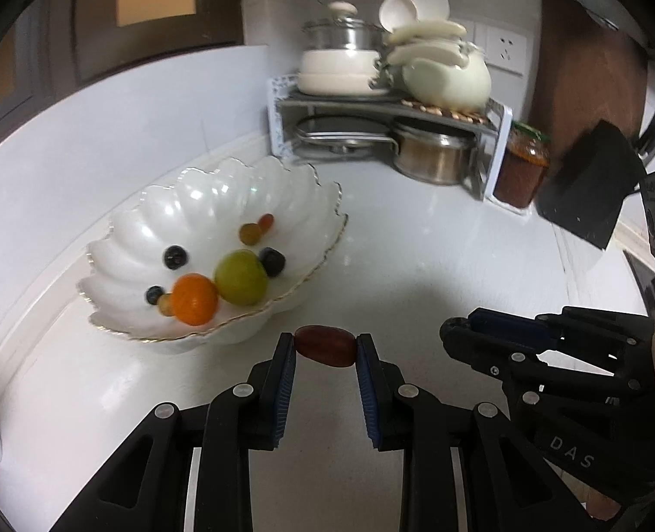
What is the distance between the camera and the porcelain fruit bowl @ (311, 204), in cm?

Its depth is about 29.2 centimetres.

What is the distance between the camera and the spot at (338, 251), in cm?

Its depth is about 29.9 centimetres.

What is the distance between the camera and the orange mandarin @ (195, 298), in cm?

Its depth is about 20.0 centimetres.

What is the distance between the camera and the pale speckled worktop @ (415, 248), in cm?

Its depth is about 30.3 centimetres.

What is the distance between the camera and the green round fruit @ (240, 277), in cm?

Its depth is about 21.0 centimetres.

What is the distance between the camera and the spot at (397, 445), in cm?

Its depth is about 6.4 centimetres.

